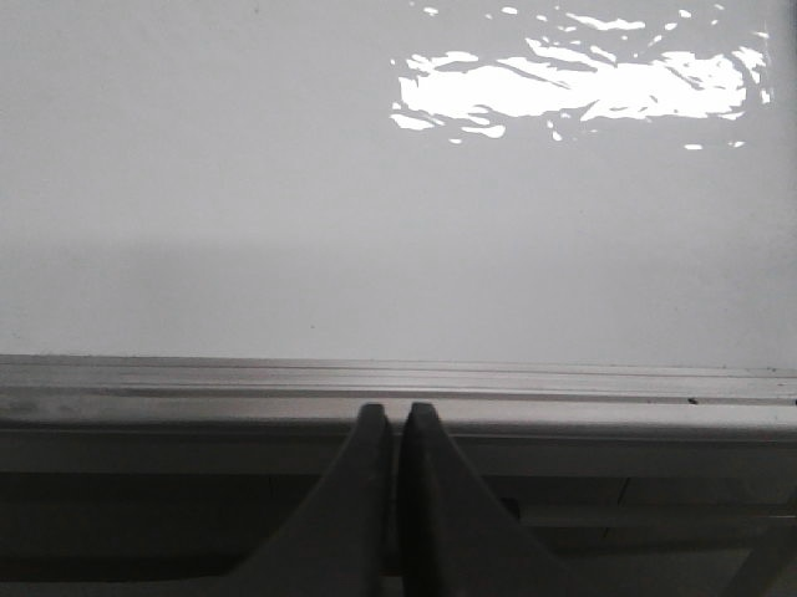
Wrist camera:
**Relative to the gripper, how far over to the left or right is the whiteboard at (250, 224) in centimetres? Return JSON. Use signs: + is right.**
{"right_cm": -4.4}

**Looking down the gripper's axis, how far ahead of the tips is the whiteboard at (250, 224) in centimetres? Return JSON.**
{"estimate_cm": 8.5}

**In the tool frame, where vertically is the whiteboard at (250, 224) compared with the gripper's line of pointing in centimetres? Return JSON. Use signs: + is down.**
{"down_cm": -2.0}

